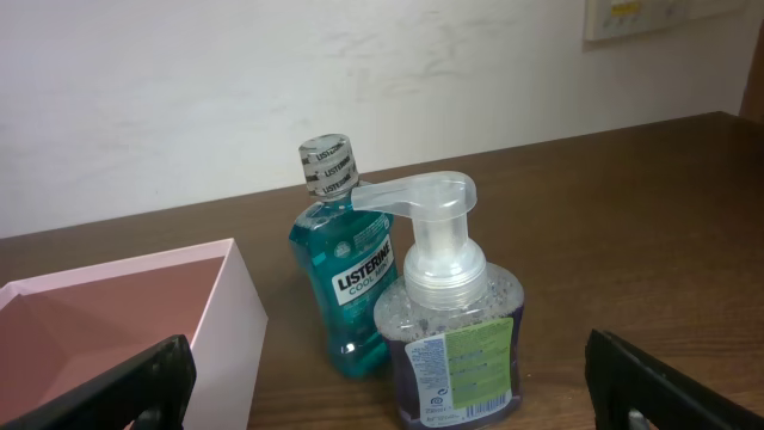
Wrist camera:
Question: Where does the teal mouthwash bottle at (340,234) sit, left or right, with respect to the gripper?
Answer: left

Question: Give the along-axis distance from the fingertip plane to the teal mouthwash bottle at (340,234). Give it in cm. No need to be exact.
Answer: 14

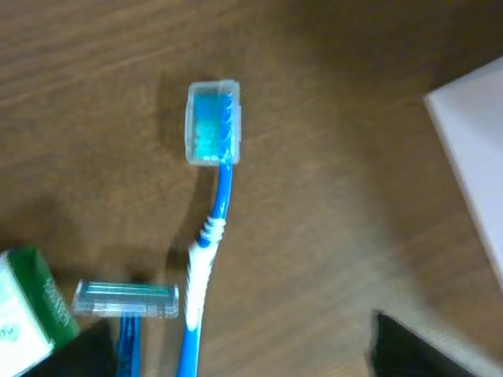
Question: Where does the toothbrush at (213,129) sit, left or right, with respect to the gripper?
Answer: left

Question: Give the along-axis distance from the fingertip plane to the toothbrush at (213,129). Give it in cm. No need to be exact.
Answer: 9

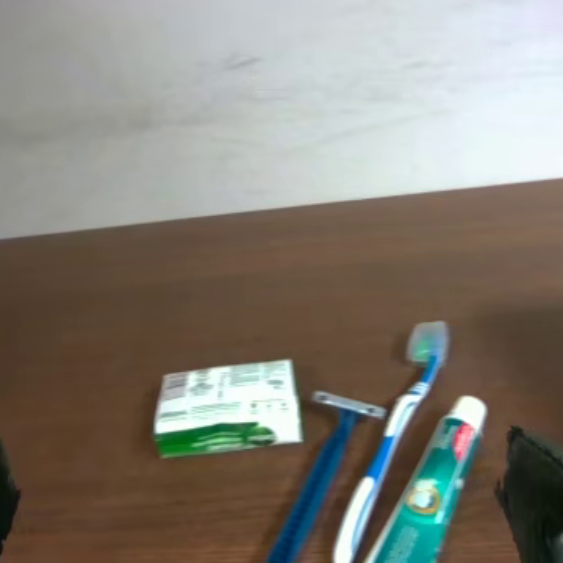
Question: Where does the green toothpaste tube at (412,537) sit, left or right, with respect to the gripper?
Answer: right

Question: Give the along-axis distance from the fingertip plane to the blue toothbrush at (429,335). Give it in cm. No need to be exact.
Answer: 24

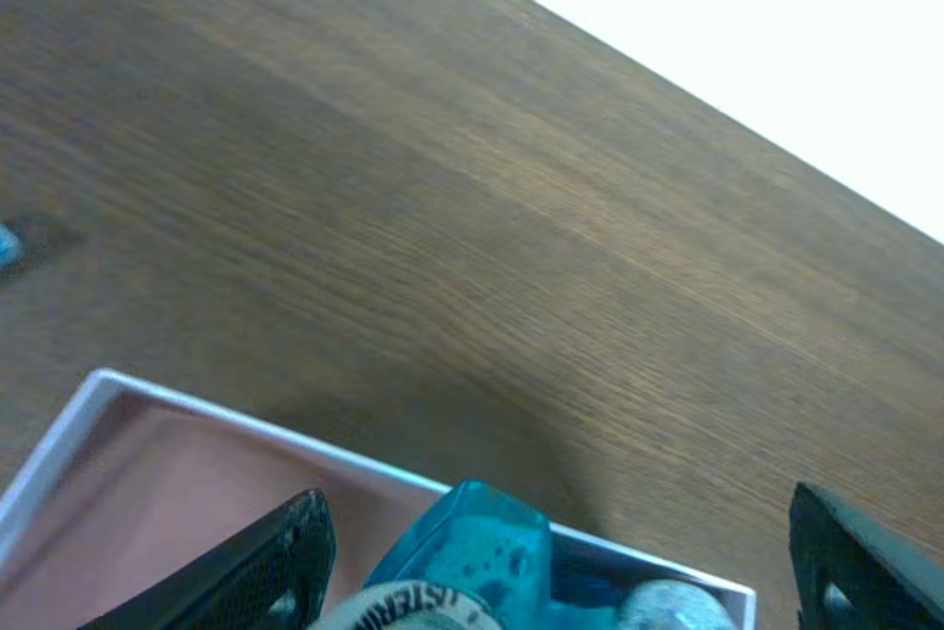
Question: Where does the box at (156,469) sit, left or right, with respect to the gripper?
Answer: left

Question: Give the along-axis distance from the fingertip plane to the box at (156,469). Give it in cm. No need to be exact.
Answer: 10

